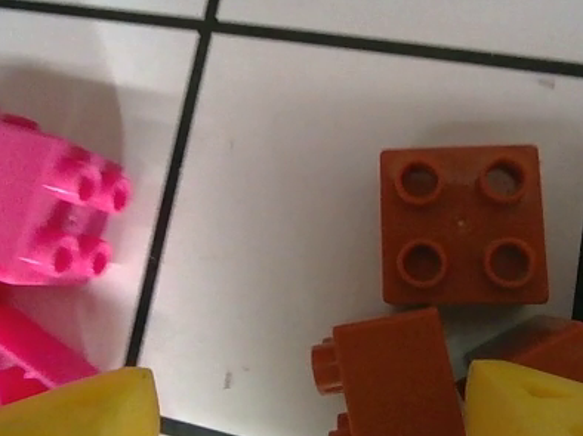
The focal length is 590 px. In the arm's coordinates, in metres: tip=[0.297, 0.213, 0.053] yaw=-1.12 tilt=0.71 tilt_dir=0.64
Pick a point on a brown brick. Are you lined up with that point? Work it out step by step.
Brown brick: pixel (403, 429)
Going straight down, the gripper lands at: (318, 388)
Offset right in the image: about 0.015 m
Offset up in the image: about -0.006 m
Image right, in the arm's axes = (cos(yaw), sin(yaw)) = (cos(-1.12), sin(-1.12)) = (0.436, -0.900)
Image up, in the arm's axes = (-sin(yaw), cos(yaw)) = (0.900, 0.436)
Move = offset right * image right + offset up * image up = 0.015 * (0.436, -0.900) + (-0.006) * (0.900, 0.436) = (0.001, -0.016) m
New position = tip + move = (0.297, 0.213) + (0.001, -0.016) = (0.298, 0.197) m
Length of the move = sqrt(0.001^2 + (-0.016)^2) = 0.016 m
Lined up (within 0.02 m)? 0.016 < 0.02, so yes
